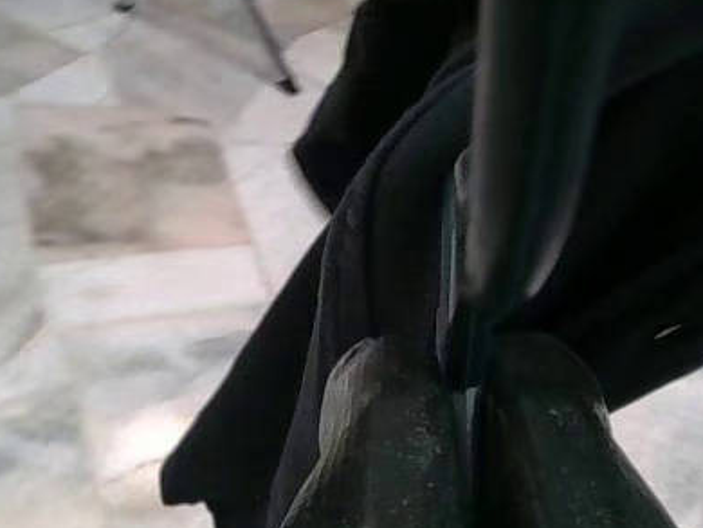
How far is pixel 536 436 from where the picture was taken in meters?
0.063

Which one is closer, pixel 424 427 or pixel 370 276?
pixel 424 427

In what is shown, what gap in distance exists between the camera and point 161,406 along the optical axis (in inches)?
36.66

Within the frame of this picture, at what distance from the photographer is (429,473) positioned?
62 mm

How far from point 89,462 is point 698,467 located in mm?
775

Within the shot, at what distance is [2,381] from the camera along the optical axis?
950 mm

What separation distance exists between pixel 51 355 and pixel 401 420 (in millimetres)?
994

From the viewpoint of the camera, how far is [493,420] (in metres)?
0.068

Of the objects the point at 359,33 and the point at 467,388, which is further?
the point at 359,33

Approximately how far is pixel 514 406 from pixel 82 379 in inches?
38.02

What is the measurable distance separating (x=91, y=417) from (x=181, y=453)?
0.659 meters

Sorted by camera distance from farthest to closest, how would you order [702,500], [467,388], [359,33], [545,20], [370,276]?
[702,500]
[359,33]
[370,276]
[467,388]
[545,20]

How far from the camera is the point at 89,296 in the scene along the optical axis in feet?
3.392

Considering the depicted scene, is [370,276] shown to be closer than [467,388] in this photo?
No

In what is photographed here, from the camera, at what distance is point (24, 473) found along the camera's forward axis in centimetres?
87.5

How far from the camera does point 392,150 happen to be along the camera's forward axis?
0.421 feet

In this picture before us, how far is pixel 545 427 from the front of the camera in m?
0.063

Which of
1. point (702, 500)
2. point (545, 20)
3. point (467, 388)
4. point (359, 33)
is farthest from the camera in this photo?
point (702, 500)

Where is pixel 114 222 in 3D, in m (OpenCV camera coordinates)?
(-0.350, -0.060, 1.119)

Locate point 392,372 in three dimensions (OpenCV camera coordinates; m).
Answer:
(0.004, 0.011, 0.074)

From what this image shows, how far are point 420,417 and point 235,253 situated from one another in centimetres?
103.5

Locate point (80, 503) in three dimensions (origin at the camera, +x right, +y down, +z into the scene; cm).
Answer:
(-31.5, 28.0, 85.4)
